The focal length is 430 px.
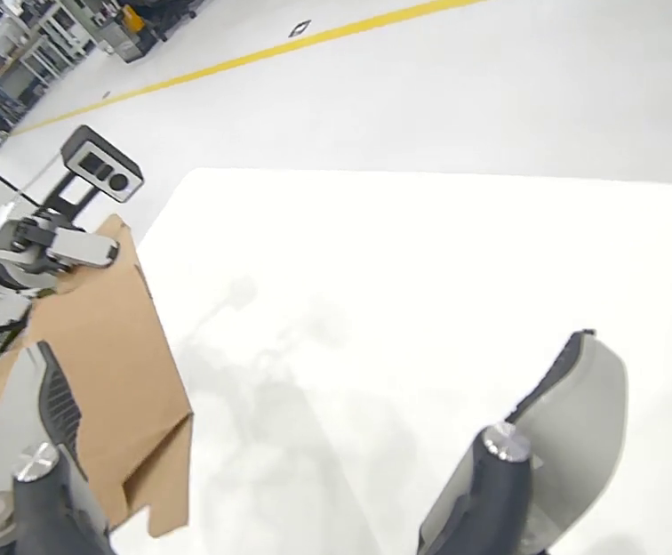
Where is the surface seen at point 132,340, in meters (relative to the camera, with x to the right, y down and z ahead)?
(-0.121, 0.035, 0.234)

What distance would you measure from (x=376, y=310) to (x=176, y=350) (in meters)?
0.270

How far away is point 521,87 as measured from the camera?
54.58 inches

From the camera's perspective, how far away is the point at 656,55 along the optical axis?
3.958 feet

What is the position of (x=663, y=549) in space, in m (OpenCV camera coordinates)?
(0.182, 0.149, 0.228)

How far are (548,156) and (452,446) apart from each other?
109.6 centimetres

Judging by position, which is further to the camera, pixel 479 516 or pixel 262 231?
pixel 262 231

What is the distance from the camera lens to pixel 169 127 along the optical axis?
8.538 ft

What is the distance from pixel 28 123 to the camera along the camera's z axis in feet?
14.679

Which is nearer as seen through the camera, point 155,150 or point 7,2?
point 155,150

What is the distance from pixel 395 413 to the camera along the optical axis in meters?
0.343

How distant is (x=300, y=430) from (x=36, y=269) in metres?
0.252

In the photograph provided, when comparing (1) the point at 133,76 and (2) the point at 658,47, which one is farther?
(1) the point at 133,76

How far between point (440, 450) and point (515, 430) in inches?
10.12

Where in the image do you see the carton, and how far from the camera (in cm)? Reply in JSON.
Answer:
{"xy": [107, 362], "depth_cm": 22.6}

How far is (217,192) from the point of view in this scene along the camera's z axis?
2.173 ft

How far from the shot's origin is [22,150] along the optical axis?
387.1cm

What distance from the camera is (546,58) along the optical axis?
1.400 metres
